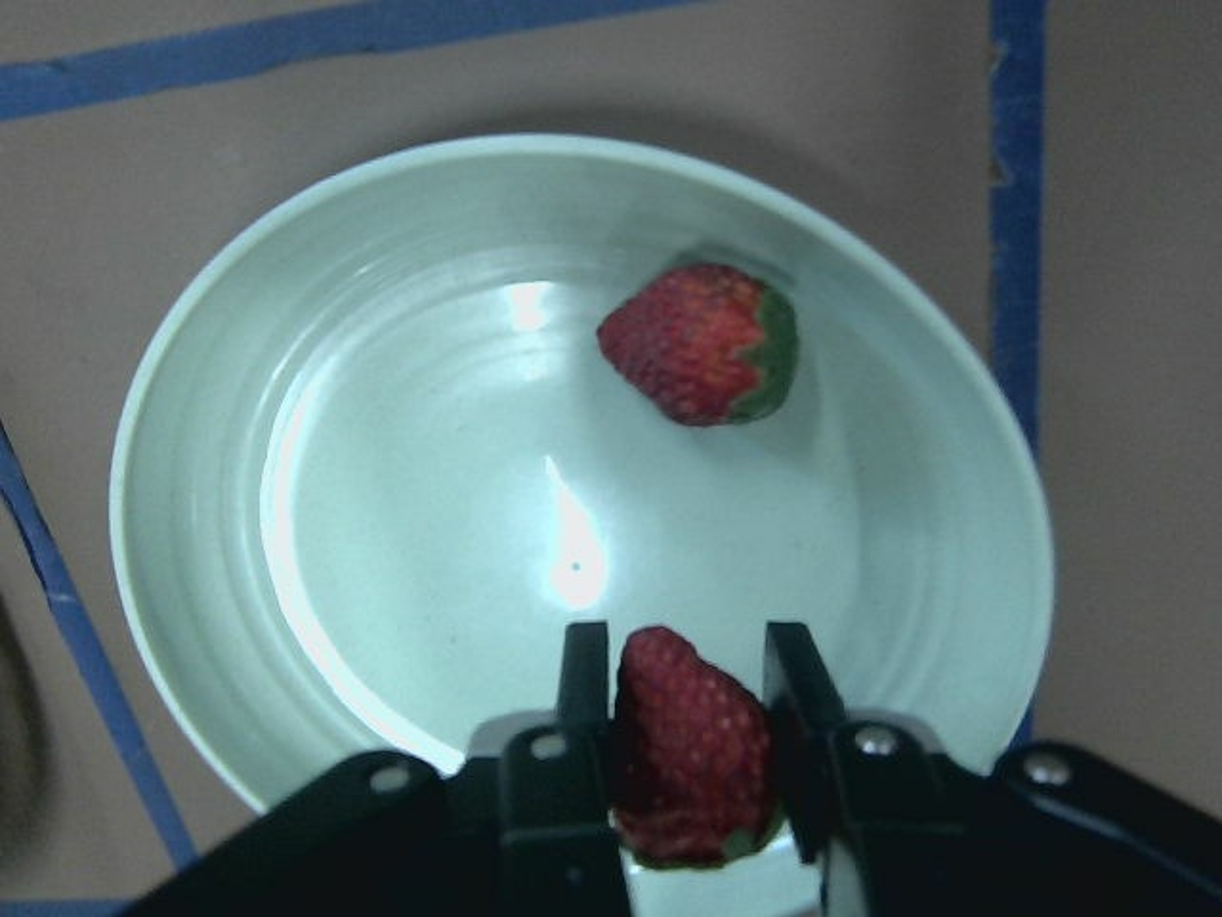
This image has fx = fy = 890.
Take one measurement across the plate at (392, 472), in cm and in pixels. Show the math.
True size ≈ 18.5 cm
Edges: (111, 487), (1020, 436)
Size in pixels = √((1020 - 111)² + (487 - 436)²) = 910 px
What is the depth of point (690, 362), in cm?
16.3
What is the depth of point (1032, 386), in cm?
19.0
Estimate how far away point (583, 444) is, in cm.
19.7
